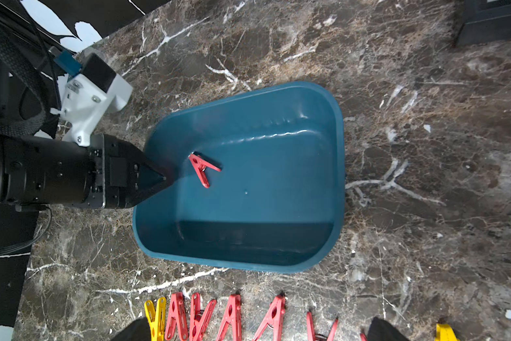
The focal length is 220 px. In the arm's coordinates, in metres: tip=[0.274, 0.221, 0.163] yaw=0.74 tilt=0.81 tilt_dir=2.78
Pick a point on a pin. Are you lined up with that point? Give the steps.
Pin: pixel (202, 168)
Where the gripper would land, going straight down: (323, 288)
Error right in the image ≈ -0.154 m
Error up in the image ≈ 0.143 m
Image right, in the arm's axes = (cos(yaw), sin(yaw)) = (cos(0.74), sin(0.74)) = (0.738, 0.674)
Image up, in the arm's axes = (-sin(yaw), cos(yaw)) = (-0.674, 0.738)
Move = error right × image right + error up × image up = -0.154 × (0.738, 0.674) + 0.143 × (-0.674, 0.738) = (-0.210, 0.002) m
Target = tip + move = (0.274, 0.221) + (-0.210, 0.002) = (0.064, 0.223) m
Distance to move = √((-0.210)² + 0.002²) = 0.210 m
Lined up (within 0.02 m)? 0.210 ≥ 0.02, so no
